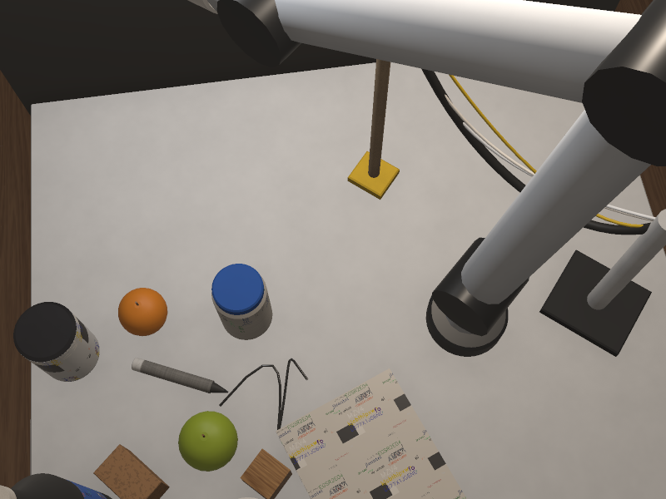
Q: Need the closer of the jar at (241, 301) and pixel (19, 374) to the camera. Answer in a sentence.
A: Comparing the jar at (241, 301) with pixel (19, 374), the nearer to the camera is the jar at (241, 301).
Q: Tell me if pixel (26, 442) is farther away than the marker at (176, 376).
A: yes
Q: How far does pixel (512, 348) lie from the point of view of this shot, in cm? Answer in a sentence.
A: In this image, the depth of pixel (512, 348) is roughly 105.9cm.
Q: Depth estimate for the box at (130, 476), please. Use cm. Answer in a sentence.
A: The distance from the camera to the box at (130, 476) is 94.8cm.
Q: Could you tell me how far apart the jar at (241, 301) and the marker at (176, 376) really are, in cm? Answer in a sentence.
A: The 3D distance between the jar at (241, 301) and the marker at (176, 376) comes to 15.1cm.
